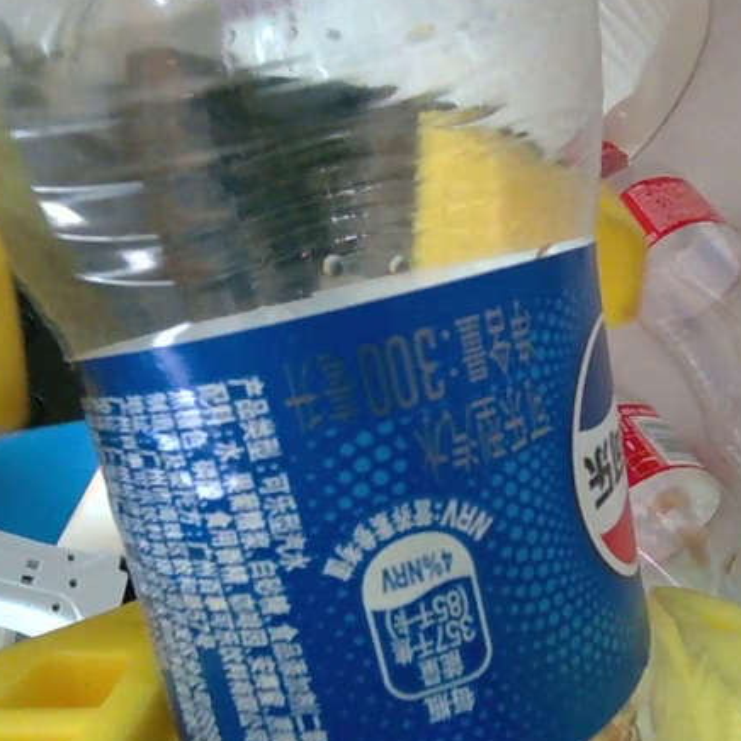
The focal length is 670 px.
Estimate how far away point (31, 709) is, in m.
0.062
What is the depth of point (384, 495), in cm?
5.2
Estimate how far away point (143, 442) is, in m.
0.054
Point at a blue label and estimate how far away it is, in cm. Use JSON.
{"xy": [367, 495], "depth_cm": 5.2}
